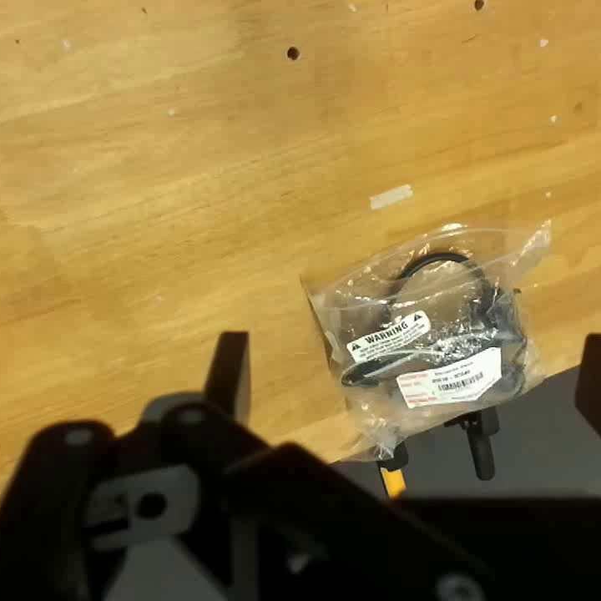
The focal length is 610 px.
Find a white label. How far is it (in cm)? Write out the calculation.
Position in the image: (454, 382)
Edge pixels: (404, 397), (500, 368)
Size in the image = √((500 - 404)² + (397 - 368)²) = 100 px
True size ≈ 10.3 cm
Distance from the camera = focal length × true size / size in the image = 610 × 10.3 / 100 = 62.8 cm
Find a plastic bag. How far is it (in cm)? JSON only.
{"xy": [421, 320], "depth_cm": 59.6}
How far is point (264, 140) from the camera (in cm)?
49.1
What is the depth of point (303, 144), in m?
0.503
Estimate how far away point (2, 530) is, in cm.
8.5
